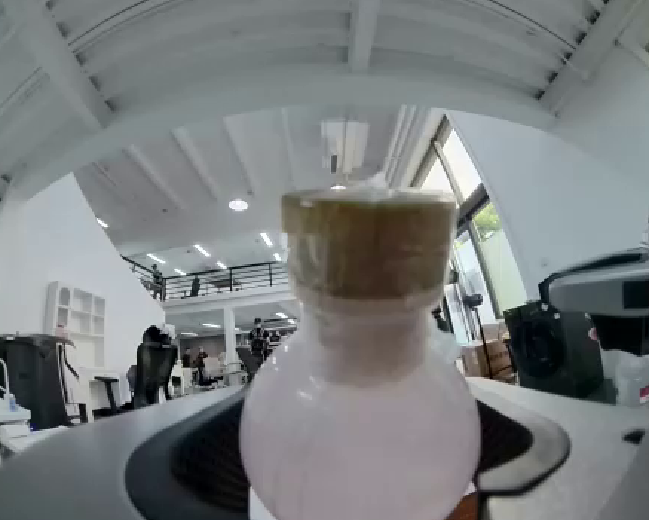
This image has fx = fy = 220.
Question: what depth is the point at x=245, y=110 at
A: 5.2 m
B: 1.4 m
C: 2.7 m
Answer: B

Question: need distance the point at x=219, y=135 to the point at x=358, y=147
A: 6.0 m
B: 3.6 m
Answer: B

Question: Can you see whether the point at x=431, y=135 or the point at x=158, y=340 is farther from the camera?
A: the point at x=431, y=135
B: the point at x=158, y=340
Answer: A

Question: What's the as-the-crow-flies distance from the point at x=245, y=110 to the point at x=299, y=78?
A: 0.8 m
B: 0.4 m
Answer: B

